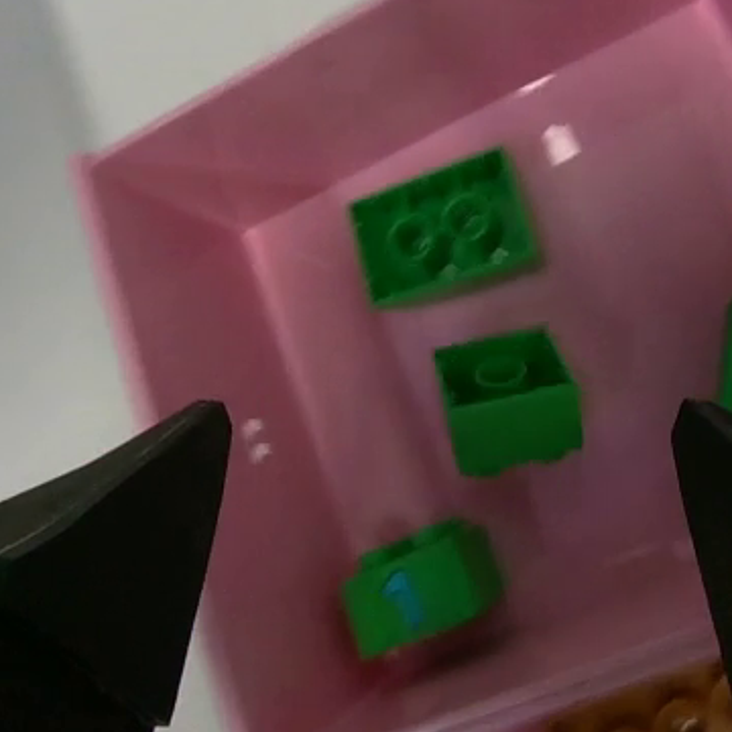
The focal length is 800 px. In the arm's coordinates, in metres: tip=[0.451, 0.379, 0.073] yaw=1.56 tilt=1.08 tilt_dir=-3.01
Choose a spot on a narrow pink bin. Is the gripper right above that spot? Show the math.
Narrow pink bin: pixel (635, 37)
Where the gripper would land: (497, 434)
Offset right in the image ≈ 0.037 m
Offset up in the image ≈ 0.113 m
Image right, in the arm's axes = (cos(yaw), sin(yaw)) = (cos(1.56), sin(1.56)) = (0.011, 1.000)
Image up, in the arm's axes = (-sin(yaw), cos(yaw)) = (-1.000, 0.011)
Move = offset right × image right + offset up × image up = 0.037 × (0.011, 1.000) + 0.113 × (-1.000, 0.011) = (-0.113, 0.038) m
New position = tip + move = (0.451, 0.379) + (-0.113, 0.038) = (0.338, 0.417) m
Distance to move = √((-0.113)² + 0.038²) = 0.119 m
Lined up (within 0.02 m)? 0.119 ≥ 0.02, so no
